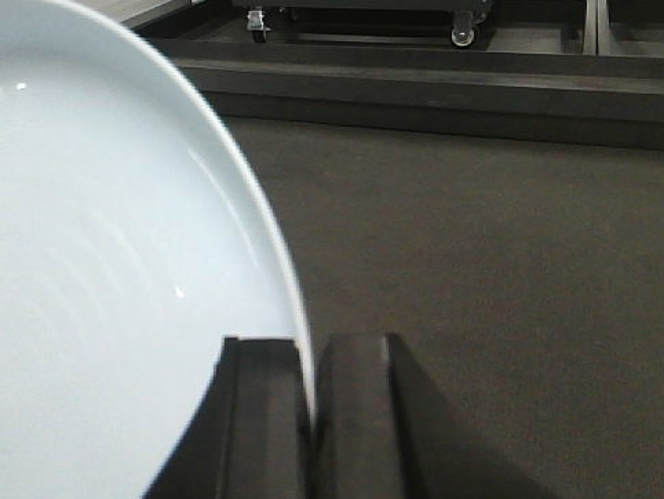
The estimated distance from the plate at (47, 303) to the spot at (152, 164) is 4.4 cm.
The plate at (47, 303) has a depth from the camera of 16.8 cm.
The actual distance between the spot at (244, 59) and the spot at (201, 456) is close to 130.8 cm.
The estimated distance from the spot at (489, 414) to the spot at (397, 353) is 46.5 cm.
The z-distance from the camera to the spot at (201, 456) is 8.3 cm.
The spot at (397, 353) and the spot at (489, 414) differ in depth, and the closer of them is the spot at (397, 353).
